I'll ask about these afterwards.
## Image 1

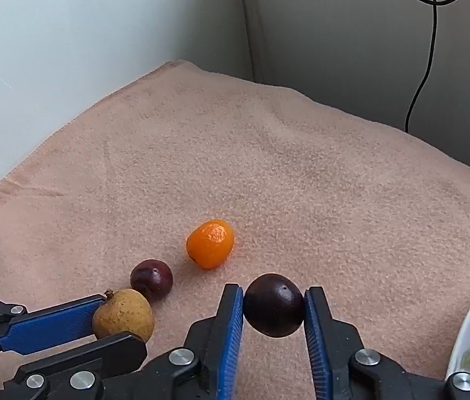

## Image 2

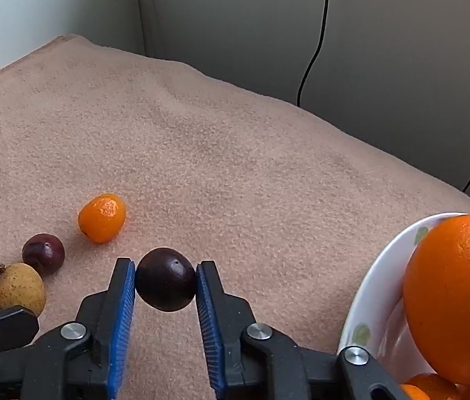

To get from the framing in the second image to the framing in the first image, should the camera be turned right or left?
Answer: left
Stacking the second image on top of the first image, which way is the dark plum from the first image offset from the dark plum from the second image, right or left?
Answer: right
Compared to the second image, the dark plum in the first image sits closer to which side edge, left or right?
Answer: right
